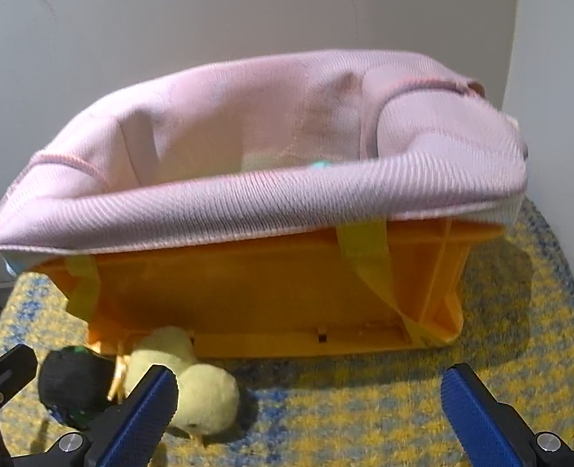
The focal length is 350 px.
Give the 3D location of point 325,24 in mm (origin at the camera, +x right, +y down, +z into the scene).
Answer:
(39, -238, 348)

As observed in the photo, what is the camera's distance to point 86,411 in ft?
0.611

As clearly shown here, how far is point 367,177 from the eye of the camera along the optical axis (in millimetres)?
124

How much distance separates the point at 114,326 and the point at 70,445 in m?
0.185

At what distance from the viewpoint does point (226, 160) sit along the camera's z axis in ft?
0.922

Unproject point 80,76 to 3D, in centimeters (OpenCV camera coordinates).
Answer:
(-25.4, -19.7, 34.9)

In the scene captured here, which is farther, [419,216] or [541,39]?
[541,39]

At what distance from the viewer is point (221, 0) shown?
1.062 feet

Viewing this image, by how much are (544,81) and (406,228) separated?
33.5 cm

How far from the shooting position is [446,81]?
0.194m

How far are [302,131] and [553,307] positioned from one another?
249 mm

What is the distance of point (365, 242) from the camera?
140 mm

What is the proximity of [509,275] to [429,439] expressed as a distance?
6.10 inches

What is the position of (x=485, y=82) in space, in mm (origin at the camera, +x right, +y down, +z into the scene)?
(253, -205, 379)

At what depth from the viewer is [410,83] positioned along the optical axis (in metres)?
0.209

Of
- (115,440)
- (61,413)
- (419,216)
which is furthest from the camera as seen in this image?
(61,413)

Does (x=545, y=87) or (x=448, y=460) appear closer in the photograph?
(x=448, y=460)

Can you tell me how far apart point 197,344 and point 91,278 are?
9.7 centimetres

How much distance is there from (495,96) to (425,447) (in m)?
0.431

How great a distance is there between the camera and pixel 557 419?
0.157 metres

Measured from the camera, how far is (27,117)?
372 mm

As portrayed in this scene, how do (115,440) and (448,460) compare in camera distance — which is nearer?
(115,440)

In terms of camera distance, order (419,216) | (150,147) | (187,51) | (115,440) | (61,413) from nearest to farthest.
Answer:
(115,440) < (419,216) < (61,413) < (150,147) < (187,51)
